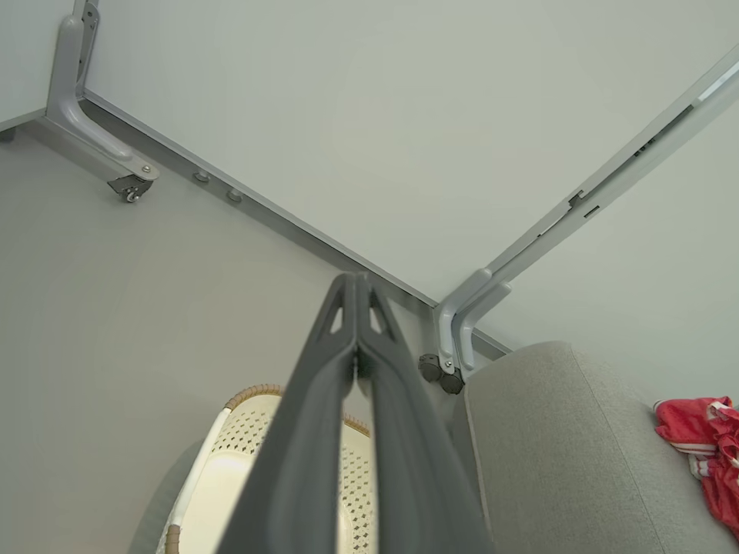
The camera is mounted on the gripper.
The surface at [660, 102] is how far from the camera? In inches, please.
approximately 29.2 in

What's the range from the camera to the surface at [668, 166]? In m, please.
approximately 0.807 m

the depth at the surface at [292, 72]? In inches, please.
approximately 29.1 in

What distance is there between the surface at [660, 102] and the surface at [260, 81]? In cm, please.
approximately 78.4 cm

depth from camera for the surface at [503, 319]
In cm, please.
approximately 107.9 cm

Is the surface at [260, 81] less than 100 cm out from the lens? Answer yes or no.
yes

